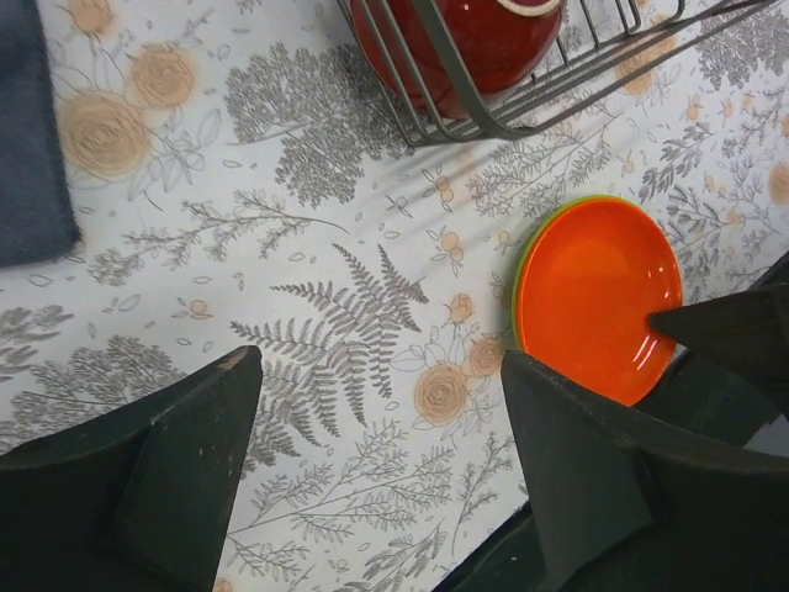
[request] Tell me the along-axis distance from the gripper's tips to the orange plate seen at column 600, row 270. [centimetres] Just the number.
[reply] 16.3
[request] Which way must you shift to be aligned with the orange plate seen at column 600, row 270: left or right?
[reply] right
